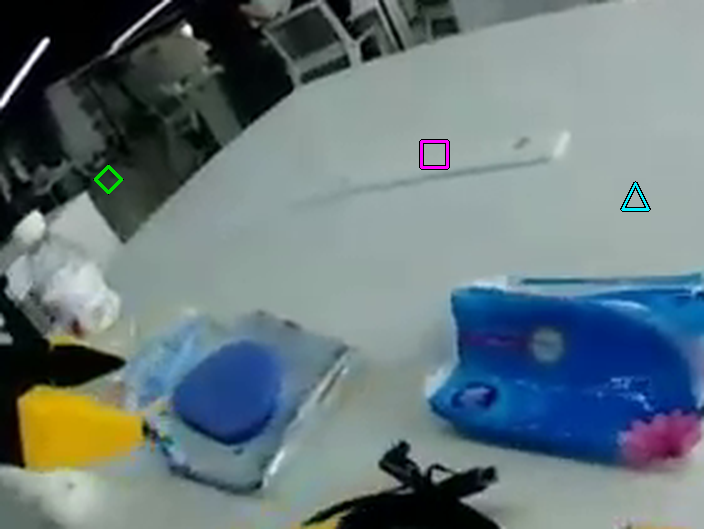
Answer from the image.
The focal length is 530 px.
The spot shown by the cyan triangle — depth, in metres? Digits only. 0.317
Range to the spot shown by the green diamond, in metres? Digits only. 5.244
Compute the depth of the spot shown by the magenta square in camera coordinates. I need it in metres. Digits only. 0.520
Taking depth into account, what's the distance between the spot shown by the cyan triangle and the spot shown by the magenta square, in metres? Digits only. 0.238
